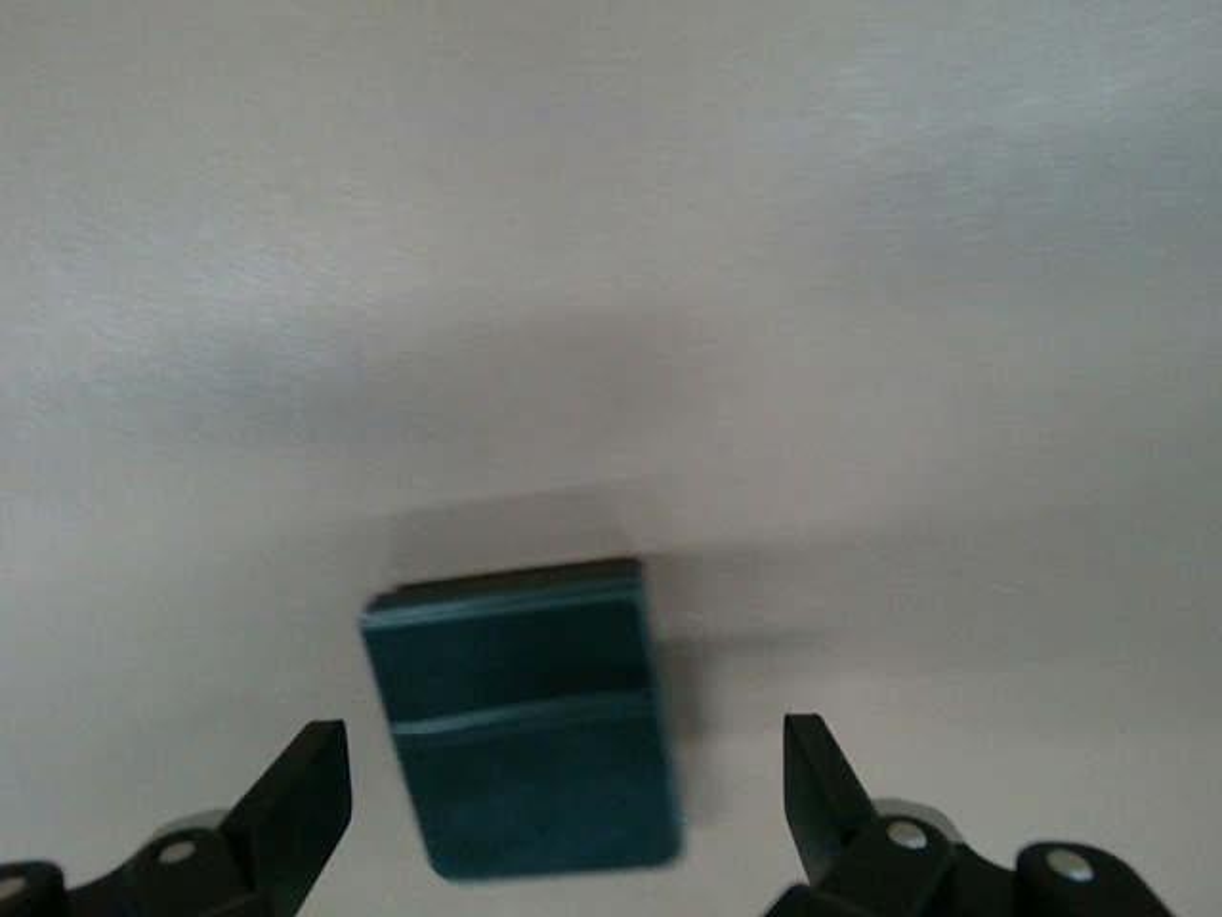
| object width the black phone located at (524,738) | 65 mm |
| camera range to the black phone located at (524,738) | 179 mm |
